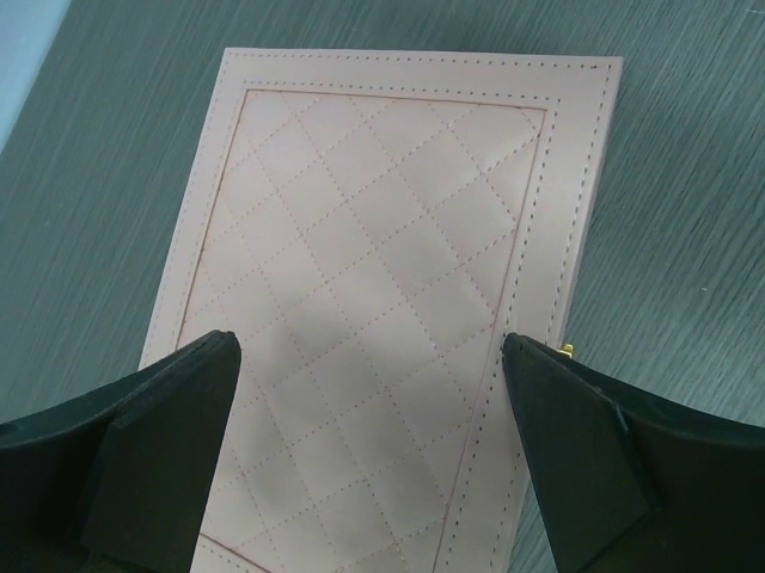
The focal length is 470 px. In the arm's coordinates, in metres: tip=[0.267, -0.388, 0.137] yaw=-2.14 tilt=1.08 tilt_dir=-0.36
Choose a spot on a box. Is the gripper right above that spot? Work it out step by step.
Box: pixel (383, 275)
Where the gripper would land: (389, 348)
Offset right in the image: about -0.002 m
Offset up in the image: about 0.026 m
Image right, in the arm's axes = (cos(yaw), sin(yaw)) = (cos(-2.14), sin(-2.14)) = (-0.539, -0.842)
Image up, in the arm's axes = (-sin(yaw), cos(yaw)) = (0.842, -0.539)
Move = offset right * image right + offset up * image up = -0.002 * (-0.539, -0.842) + 0.026 * (0.842, -0.539) = (0.023, -0.012) m
Goal = tip + move = (0.267, -0.388) + (0.023, -0.012) = (0.290, -0.400) m
Length of the move = sqrt(0.023^2 + (-0.012)^2) = 0.026 m
Lined up (within 0.02 m)? 0.026 >= 0.02, so no
